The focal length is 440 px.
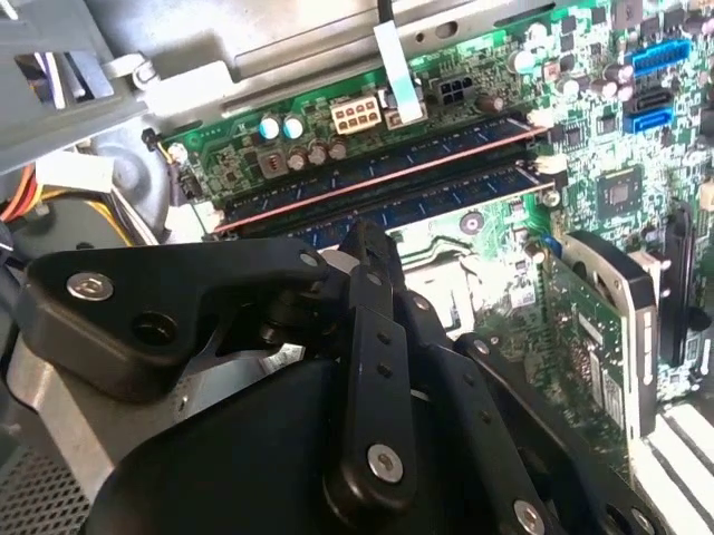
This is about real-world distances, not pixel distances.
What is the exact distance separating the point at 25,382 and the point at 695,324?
302 millimetres

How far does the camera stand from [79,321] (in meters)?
0.062

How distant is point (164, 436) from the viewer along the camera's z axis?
6.0cm

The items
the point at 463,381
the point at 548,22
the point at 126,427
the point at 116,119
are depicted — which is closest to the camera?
the point at 126,427

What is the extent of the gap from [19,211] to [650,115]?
257mm

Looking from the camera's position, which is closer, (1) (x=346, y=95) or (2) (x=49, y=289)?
(2) (x=49, y=289)

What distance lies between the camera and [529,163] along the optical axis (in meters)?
0.190

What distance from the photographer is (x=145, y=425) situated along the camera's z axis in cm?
6.5

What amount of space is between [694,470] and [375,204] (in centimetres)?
23.7

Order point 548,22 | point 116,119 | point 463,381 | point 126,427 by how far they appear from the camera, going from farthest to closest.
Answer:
point 548,22, point 116,119, point 463,381, point 126,427

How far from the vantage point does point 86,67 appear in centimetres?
17.7

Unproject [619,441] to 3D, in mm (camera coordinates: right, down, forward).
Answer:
(120, 80, 199)

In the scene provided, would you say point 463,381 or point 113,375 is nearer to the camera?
point 113,375

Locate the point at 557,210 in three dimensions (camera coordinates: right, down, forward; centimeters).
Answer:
(9.8, -2.8, 21.5)

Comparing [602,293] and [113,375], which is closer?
[113,375]

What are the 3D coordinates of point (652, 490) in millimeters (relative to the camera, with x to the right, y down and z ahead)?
(165, 125, 243)

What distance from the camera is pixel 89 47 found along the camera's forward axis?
6.42 inches

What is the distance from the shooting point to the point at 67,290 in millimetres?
66

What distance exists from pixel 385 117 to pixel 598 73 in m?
0.093

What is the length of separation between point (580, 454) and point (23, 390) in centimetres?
10.2

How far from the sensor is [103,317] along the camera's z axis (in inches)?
2.55

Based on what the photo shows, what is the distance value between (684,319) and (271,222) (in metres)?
0.230

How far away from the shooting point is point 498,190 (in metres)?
0.180
